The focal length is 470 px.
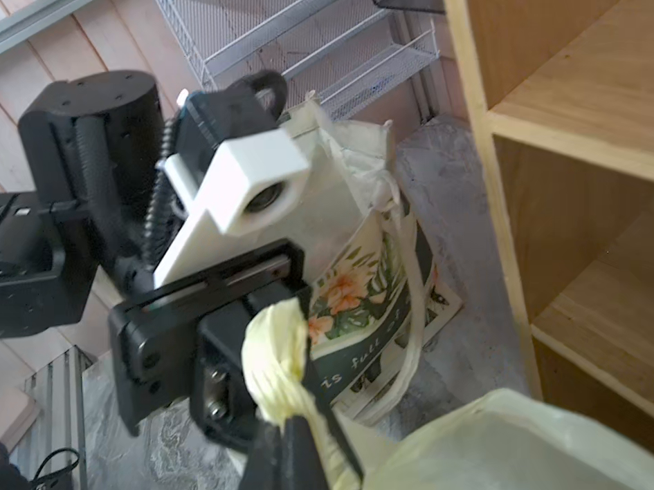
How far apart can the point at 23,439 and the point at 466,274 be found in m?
0.633

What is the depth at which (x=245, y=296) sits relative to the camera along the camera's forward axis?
0.205m

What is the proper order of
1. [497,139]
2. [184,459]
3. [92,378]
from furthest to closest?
[92,378] > [184,459] > [497,139]

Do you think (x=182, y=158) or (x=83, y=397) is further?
(x=83, y=397)

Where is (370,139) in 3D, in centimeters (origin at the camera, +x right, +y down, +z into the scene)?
(3.5, -8.7, 40.3)

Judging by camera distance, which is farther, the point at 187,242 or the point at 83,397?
the point at 83,397

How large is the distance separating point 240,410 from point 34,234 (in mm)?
149

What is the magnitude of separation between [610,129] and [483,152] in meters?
0.062

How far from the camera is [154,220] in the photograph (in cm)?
20.0

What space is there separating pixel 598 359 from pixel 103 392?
2.022ft

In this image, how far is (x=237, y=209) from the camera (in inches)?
6.12

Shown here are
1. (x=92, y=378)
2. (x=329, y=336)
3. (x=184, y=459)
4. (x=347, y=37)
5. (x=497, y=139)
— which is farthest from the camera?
(x=92, y=378)

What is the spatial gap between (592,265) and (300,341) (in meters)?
0.249

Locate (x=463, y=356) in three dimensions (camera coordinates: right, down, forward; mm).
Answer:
(135, 103, 513)

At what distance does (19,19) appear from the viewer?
494mm

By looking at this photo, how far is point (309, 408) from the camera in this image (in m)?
0.138

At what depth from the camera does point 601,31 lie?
227mm

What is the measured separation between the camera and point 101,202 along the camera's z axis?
22.5cm

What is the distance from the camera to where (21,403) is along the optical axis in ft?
2.166

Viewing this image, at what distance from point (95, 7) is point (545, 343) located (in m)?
0.607

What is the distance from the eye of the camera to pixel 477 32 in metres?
0.196

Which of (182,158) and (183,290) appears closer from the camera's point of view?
(182,158)

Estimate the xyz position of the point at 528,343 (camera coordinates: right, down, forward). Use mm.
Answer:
(129, 57, 332)
